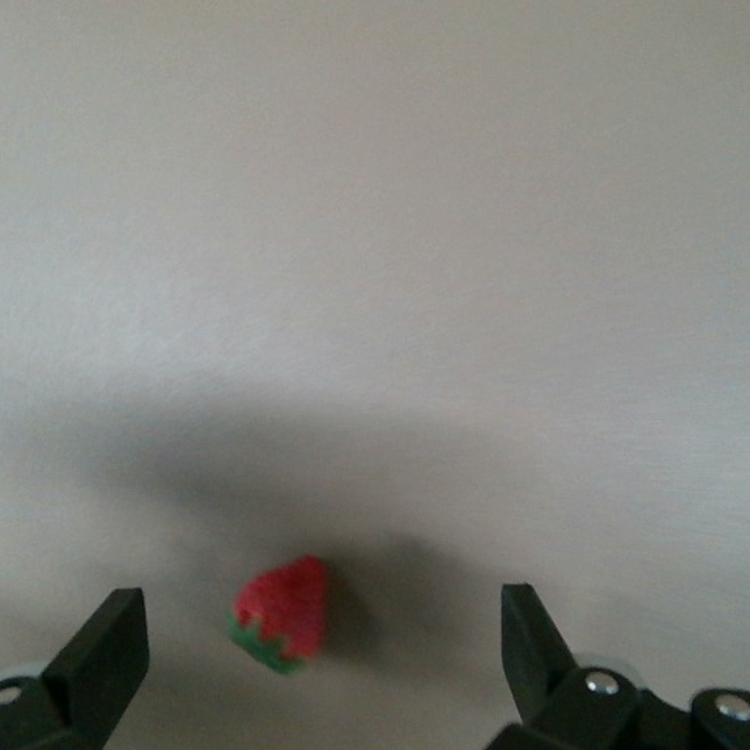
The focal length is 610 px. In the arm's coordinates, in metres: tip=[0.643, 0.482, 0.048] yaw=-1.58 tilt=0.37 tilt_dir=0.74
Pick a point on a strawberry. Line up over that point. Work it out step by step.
Strawberry: at (278, 610)
Going straight down, the gripper lands at: (364, 572)
Gap right in the picture ≈ -0.024 m
Gap up in the picture ≈ -0.010 m
Picture right, in the arm's axes = (cos(yaw), sin(yaw)) = (cos(-1.58), sin(-1.58)) = (-0.009, -1.000)
Picture up, in the arm's axes = (-sin(yaw), cos(yaw)) = (1.000, -0.009)
Move = gap right · picture right + gap up · picture up = -0.024 · (-0.009, -1.000) + (-0.010) · (1.000, -0.009) = (-0.010, 0.024) m
New position = tip + move = (0.643, 0.482) + (-0.010, 0.024) = (0.633, 0.506) m
Length of the move = √((-0.010)² + 0.024²) = 0.026 m
Lined up before the move (within 0.02 m)? 0.026 ≥ 0.02, so no
